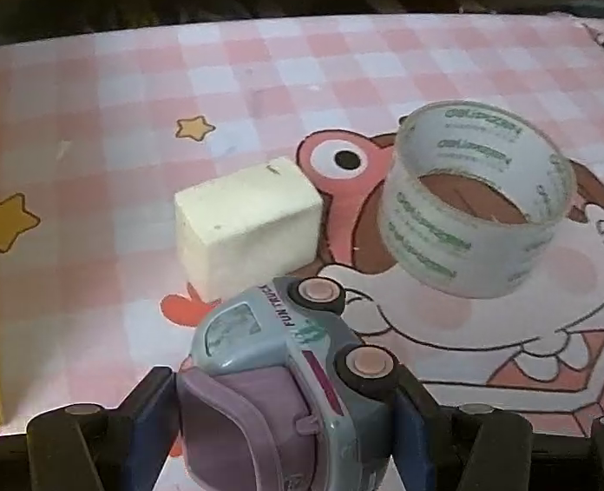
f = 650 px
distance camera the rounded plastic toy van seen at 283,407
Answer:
In camera coordinates, the rounded plastic toy van seen at 283,407 has a depth of 12.7cm.
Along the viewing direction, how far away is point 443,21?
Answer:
The distance from the camera to point 443,21 is 43.2cm.
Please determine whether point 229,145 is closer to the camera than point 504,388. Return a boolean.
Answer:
false
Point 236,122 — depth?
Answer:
Looking through the camera, point 236,122 is about 33.4cm away.
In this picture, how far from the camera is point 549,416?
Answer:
The depth of point 549,416 is 23.7cm.
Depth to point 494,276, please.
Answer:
Point 494,276 is at a depth of 26.2cm.
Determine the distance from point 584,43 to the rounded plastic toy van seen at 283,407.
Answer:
Point 584,43 and the rounded plastic toy van seen at 283,407 are 42.5cm apart.
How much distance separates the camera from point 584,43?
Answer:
In this image, the depth of point 584,43 is roughly 44.1cm.
